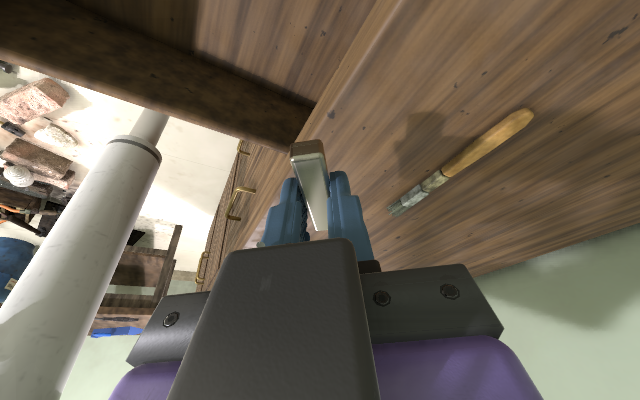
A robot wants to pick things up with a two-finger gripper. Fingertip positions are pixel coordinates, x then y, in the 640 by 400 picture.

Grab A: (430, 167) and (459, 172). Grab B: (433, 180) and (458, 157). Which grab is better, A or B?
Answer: A

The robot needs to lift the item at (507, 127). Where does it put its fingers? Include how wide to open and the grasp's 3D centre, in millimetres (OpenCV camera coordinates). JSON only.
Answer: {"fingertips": [[418, 169], [457, 178]], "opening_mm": 56, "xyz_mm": [130, -28, 264]}

